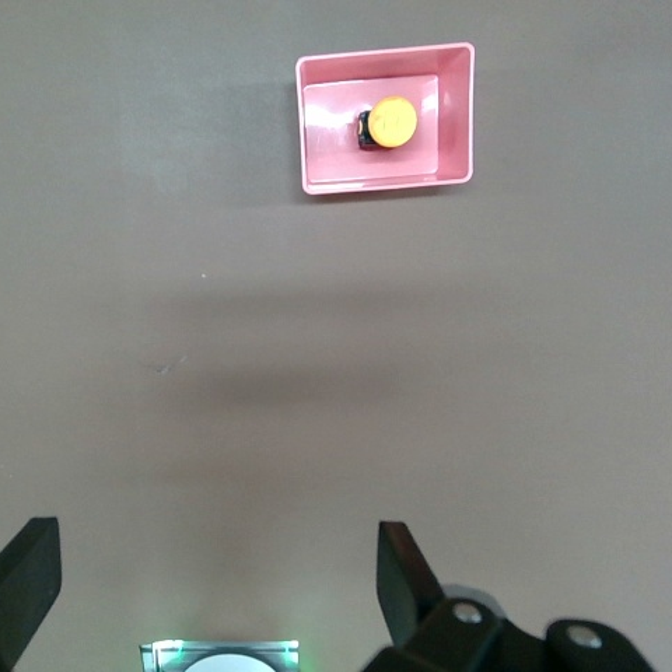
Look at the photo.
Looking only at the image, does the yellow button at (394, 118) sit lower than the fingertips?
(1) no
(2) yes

1

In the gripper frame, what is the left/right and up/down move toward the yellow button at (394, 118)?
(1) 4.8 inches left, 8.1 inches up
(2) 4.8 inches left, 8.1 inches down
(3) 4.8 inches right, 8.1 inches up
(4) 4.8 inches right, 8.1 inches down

3

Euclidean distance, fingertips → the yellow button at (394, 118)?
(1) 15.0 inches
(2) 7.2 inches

1

